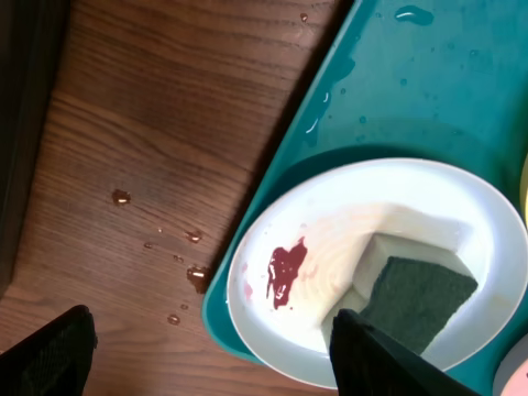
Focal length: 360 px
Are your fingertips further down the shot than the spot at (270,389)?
no
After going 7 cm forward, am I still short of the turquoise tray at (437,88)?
yes
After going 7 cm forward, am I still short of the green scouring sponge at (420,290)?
yes
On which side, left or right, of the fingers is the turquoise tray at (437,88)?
right
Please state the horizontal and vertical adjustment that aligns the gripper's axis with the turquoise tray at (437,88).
12.4 cm to the right, then 4.1 cm up
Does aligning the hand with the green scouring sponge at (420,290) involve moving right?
yes
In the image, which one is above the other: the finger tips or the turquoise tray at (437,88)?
the turquoise tray at (437,88)
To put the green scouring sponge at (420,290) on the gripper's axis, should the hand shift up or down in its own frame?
down
